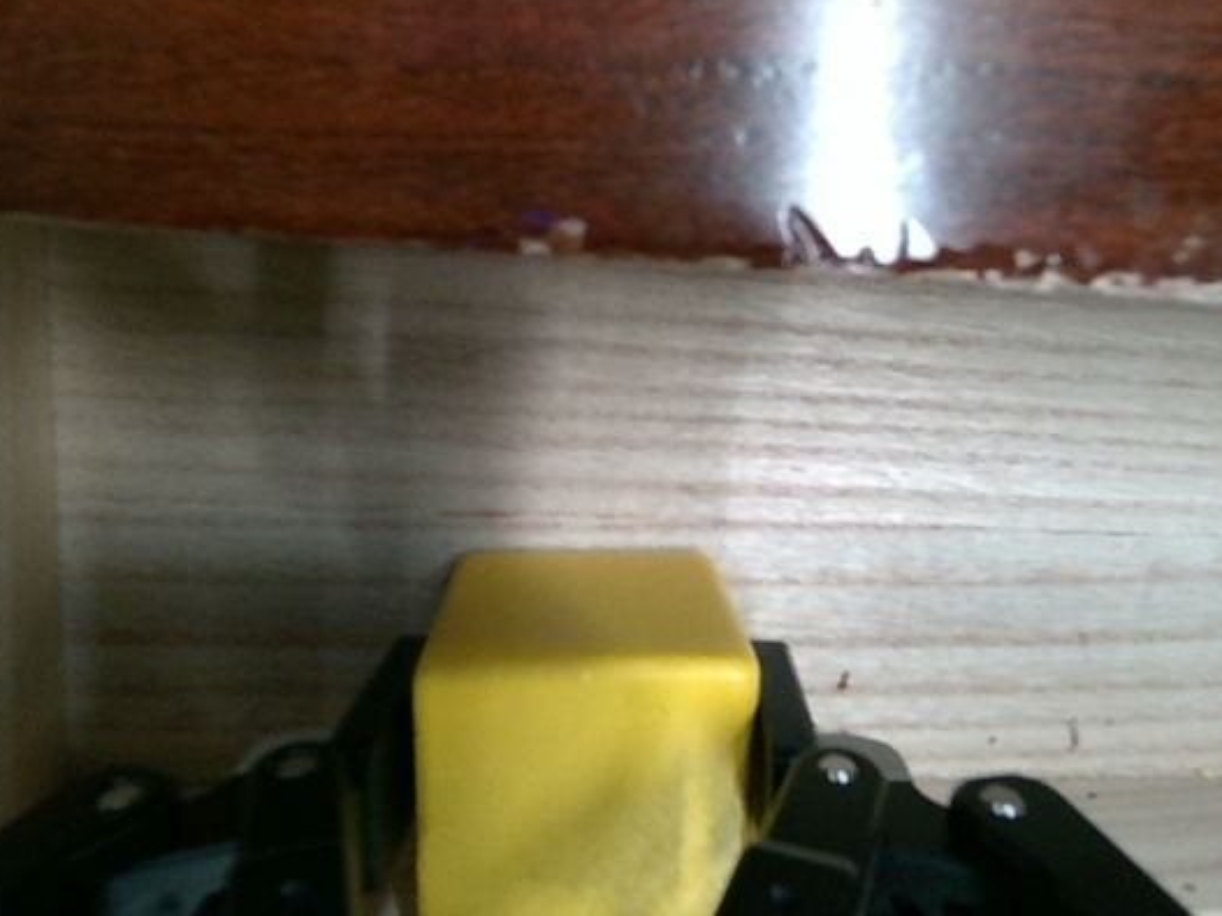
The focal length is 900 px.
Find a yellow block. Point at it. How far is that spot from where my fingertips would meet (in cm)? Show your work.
Where the fingertips would meet: at (598, 689), depth ≈ 16.4 cm
Yellow block: at (585, 720), depth ≈ 12.7 cm
Ahead = object depth − fingertip depth = 12.7 − 16.4 = -3.7 cm
Right of the fingertips ≈ 0.1 cm
Down from the fingertips ≈ -0.9 cm
Straight-line distance = √(ahead² + right² + down²) = √((-3.7)² + 0.1² + (-0.9)²) = 3.8 cm
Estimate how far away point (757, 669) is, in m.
0.132
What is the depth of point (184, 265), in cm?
15.8
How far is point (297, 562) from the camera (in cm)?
16.8
